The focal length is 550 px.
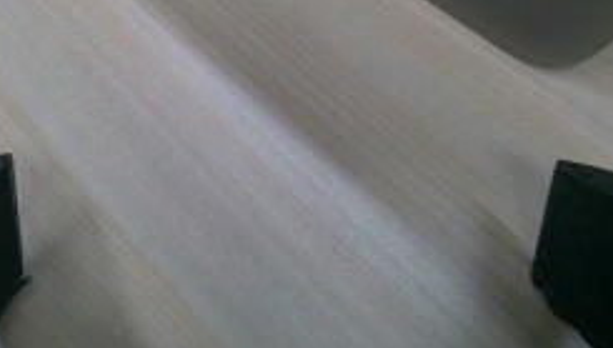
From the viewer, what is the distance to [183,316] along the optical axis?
94 mm

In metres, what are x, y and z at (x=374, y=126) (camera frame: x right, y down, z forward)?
(0.013, -0.010, 0.114)

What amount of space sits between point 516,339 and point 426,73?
54 mm

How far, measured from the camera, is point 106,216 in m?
0.098

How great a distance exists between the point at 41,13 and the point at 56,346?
73 mm

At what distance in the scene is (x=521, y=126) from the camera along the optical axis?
118 mm

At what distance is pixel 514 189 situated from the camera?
11.2 centimetres

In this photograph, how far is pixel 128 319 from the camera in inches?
3.62

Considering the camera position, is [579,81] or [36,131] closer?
[36,131]

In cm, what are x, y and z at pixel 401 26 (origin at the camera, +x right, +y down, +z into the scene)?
(2.1, -3.3, 12.5)

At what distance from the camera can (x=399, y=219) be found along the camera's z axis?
0.106 metres

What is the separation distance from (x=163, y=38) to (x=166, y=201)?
1.50 inches

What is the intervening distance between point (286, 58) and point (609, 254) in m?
0.068

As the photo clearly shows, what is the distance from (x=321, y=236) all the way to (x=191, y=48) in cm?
4.9

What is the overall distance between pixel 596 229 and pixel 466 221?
0.029 meters

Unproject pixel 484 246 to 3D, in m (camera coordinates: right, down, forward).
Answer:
(0.032, 0.013, 0.107)

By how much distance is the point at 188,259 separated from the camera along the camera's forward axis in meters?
0.097

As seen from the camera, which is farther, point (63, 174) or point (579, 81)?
point (579, 81)

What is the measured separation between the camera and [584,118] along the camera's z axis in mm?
121

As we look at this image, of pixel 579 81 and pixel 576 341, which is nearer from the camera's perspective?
pixel 576 341

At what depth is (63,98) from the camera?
10.6 centimetres
